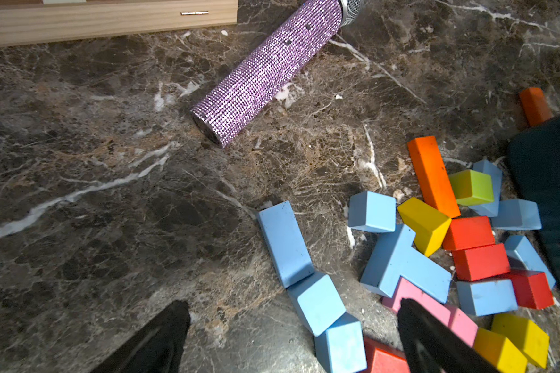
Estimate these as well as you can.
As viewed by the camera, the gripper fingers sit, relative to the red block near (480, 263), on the left.
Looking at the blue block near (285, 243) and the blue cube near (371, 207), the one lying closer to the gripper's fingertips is the blue block.
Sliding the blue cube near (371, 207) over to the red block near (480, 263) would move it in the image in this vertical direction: down.
